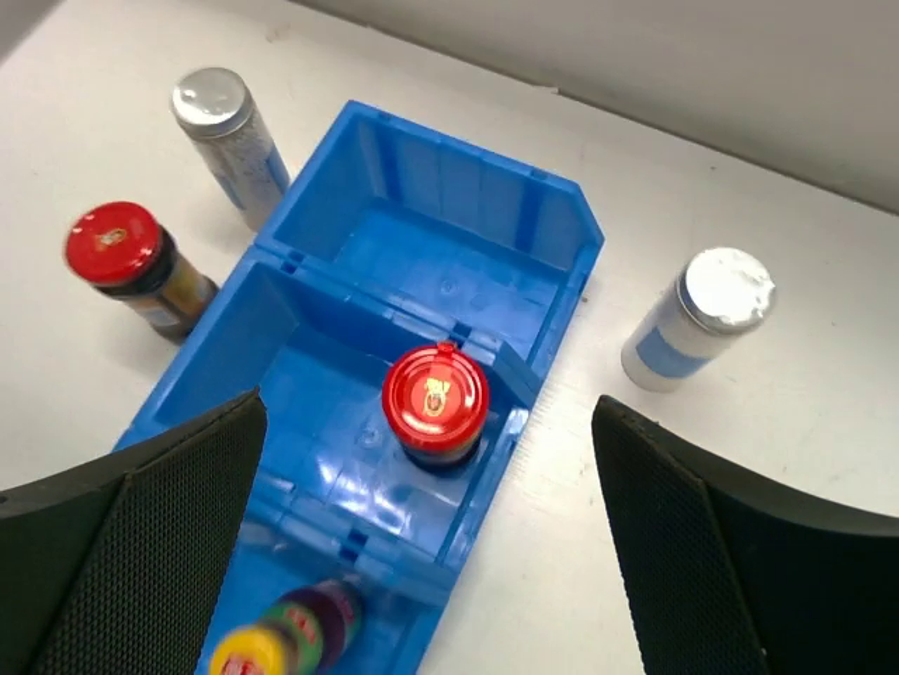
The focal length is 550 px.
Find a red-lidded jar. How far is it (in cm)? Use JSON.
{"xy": [436, 397], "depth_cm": 33.7}
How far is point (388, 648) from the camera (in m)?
0.411
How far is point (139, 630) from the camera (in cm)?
9.1
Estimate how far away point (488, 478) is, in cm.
40.4
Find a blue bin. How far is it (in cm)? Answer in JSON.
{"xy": [410, 238], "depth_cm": 53.4}
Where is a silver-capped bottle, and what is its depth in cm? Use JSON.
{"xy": [214, 106], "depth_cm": 40.9}
